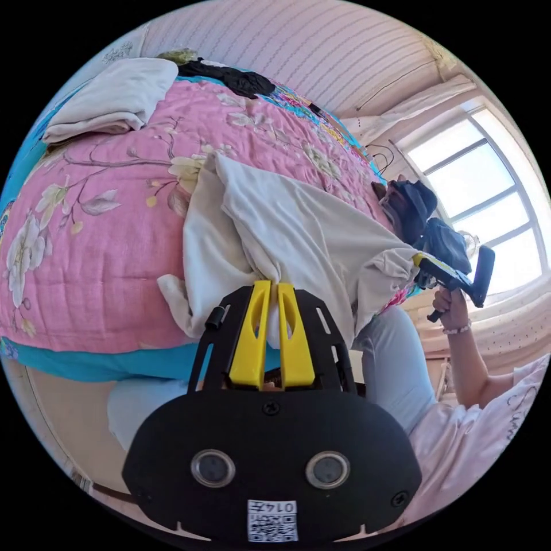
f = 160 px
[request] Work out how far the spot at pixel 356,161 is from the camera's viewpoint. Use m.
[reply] 0.817
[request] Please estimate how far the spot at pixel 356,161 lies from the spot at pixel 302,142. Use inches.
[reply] 23.9
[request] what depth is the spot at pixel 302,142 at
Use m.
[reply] 0.471
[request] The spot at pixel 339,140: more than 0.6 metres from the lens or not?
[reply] yes
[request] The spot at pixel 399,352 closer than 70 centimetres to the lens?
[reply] yes
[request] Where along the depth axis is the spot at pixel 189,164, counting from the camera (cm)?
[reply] 20.8
